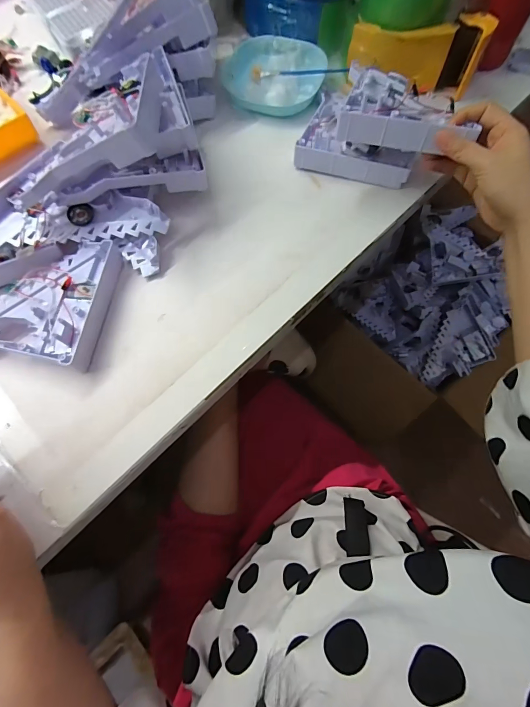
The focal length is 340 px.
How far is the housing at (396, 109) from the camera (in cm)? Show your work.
Edges: (344, 101), (481, 131)
Actual span ~ 14.1 cm
Apparent span = sqrt((481 - 344)**2 + (131 - 101)**2) = 140 px
Distance = focal length * actual span / apparent span = 340 * 14.1 / 140 = 34.2 cm
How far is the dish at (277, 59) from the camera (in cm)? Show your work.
Edges: (220, 76), (324, 76)
Actual span ~ 14.3 cm
Apparent span = 324 - 220 = 104 px
Distance = focal length * actual span / apparent span = 340 * 14.3 / 104 = 46.8 cm
